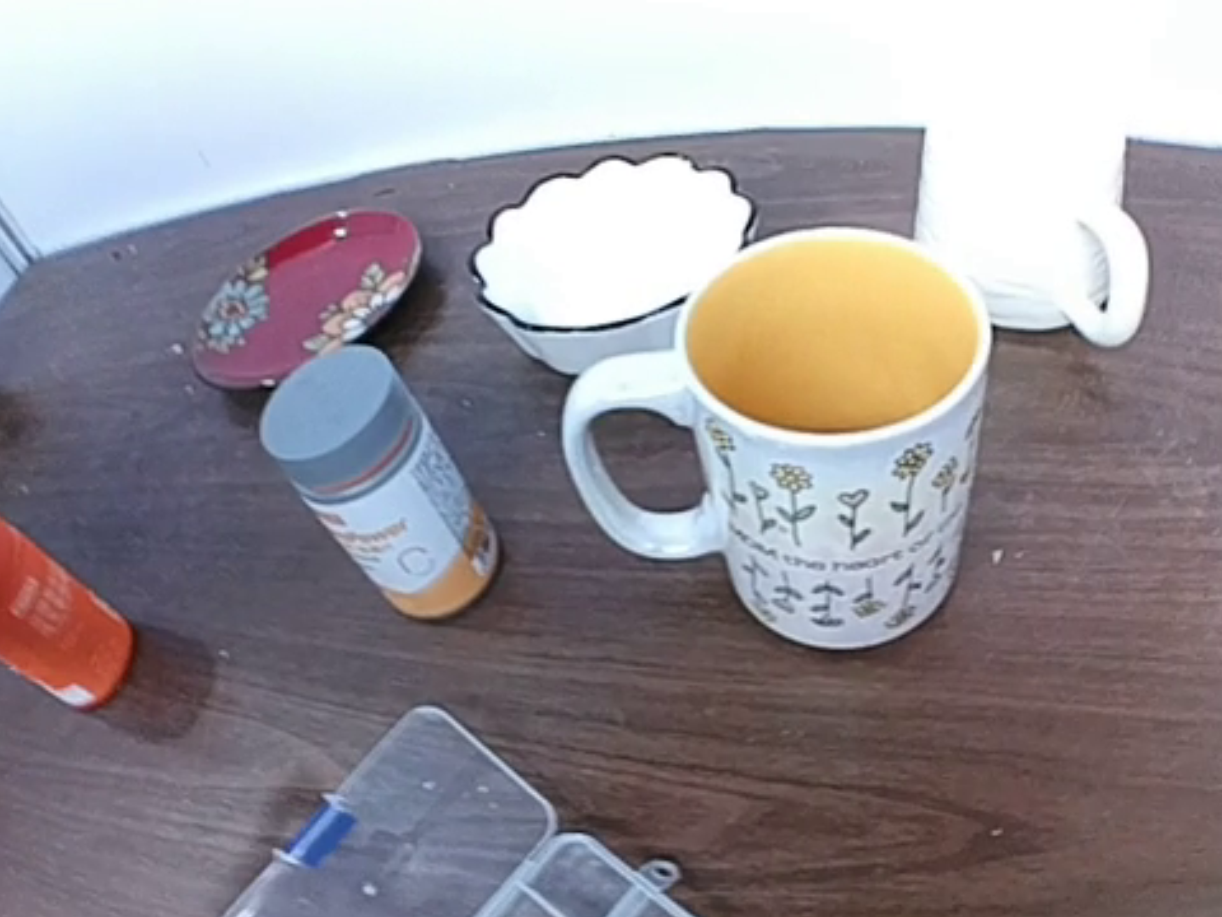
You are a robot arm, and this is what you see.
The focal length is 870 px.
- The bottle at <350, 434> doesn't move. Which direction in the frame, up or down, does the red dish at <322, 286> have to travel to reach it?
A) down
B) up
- A
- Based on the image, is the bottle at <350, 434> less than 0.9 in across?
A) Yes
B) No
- B
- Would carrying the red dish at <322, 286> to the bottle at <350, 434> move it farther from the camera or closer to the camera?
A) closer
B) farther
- A
